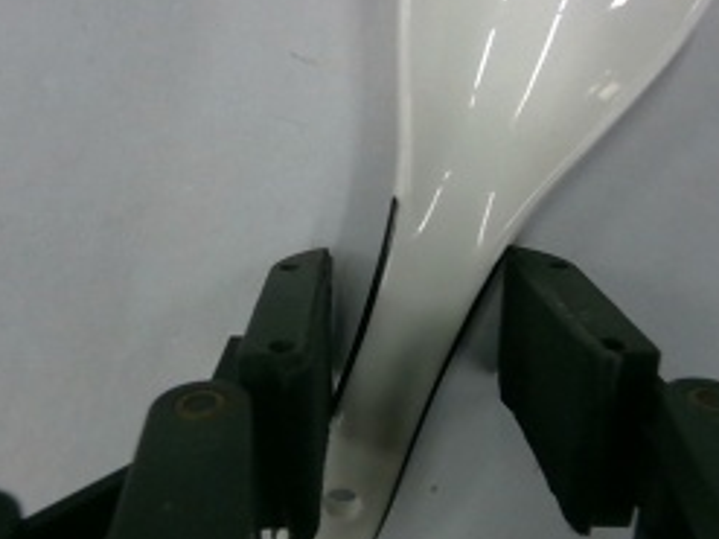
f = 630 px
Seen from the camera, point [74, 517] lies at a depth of 6.2 centimeters.
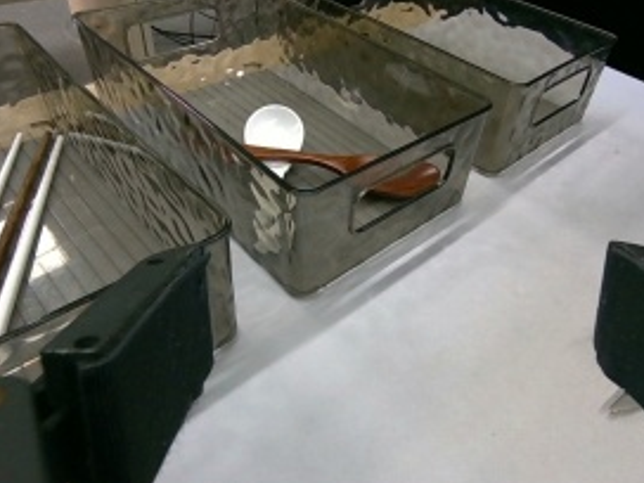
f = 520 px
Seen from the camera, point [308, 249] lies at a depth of 26.3 centimeters.
